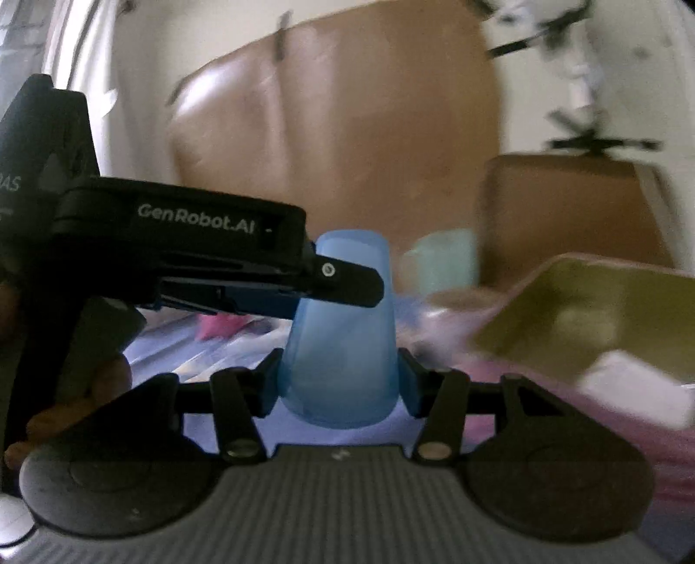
the pink plush toy near column 216, row 326 / the open pink box near column 586, row 313 distance ... 49.1 cm.
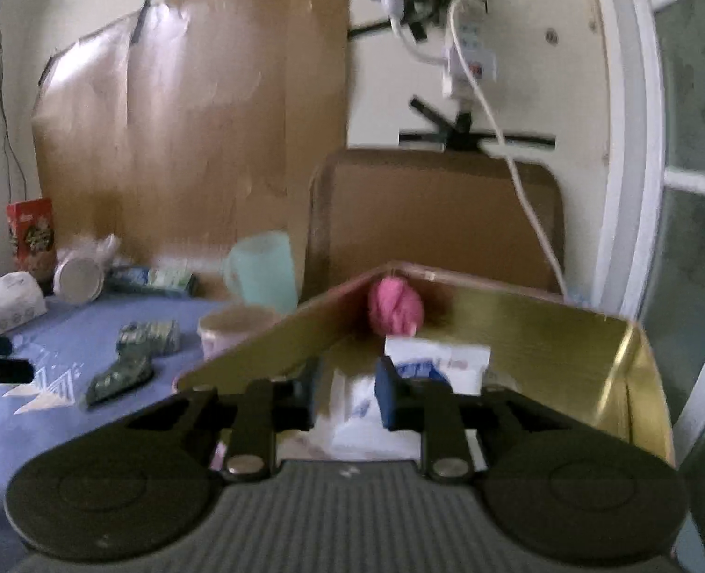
the spot at column 275, row 194 / the spot at column 73, row 242 distance ... 53.2 cm.
